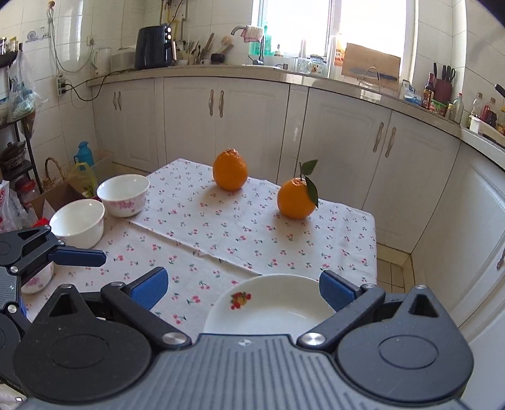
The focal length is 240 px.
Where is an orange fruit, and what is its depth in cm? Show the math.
Position in the image: (228, 168)
Edges: (218, 155), (241, 186)
Apparent span = √((241 − 218)² + (186 − 155)²) = 39 px
True span ≈ 8.8 cm
Depth = focal length × true span ÷ apparent span = 240 × 8.8 ÷ 39 = 54.2 cm
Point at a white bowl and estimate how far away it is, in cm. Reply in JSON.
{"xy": [123, 188], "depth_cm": 45.5}
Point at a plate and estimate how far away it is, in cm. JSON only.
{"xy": [272, 303], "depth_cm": 29.0}
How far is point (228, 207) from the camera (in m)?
0.487
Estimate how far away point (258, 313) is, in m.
0.281
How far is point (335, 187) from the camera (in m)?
1.089
